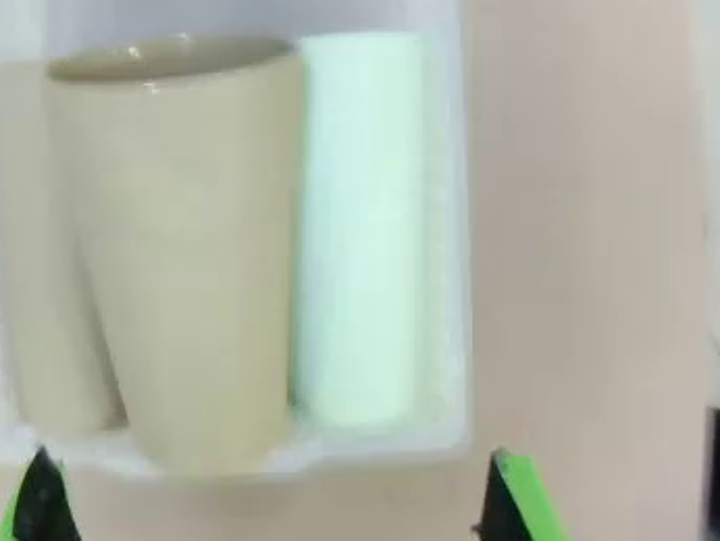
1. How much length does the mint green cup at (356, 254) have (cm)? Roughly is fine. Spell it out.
sixteen centimetres
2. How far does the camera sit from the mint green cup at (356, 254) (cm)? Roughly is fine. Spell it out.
twenty-eight centimetres
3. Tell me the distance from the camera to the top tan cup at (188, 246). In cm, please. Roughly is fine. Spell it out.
twenty-four centimetres
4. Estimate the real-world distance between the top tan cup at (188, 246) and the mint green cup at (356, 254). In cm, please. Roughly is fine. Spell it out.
seven centimetres
